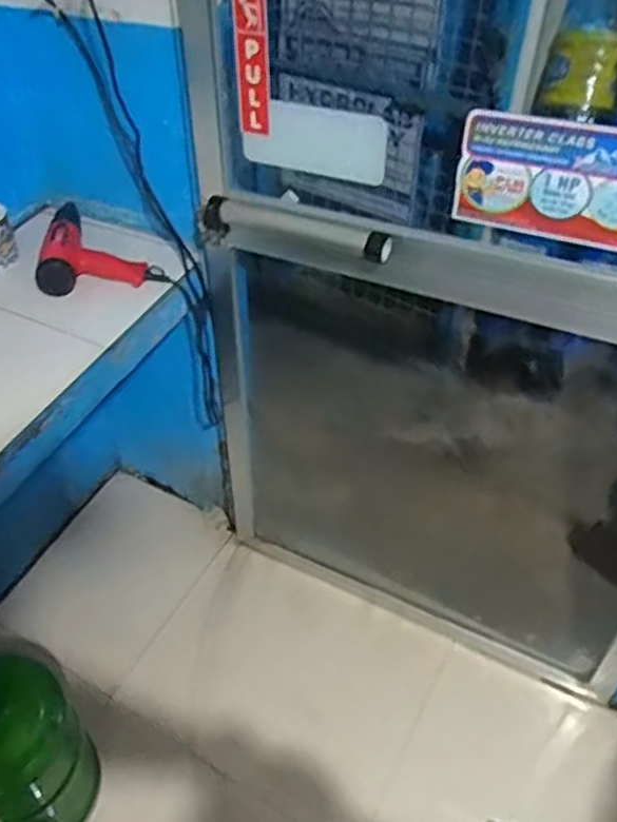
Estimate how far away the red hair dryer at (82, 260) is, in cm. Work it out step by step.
Opposite edges: (63, 203), (171, 283)
Physical size: about 25.3 cm
Size in pixels = sqrt((171 - 63)^2 + (283 - 203)^2) = 134 px
Focal length: about 730 px
Distance from the camera = focal length * physical size / size in pixels = 730 * 25.3 / 134 = 137.8 cm
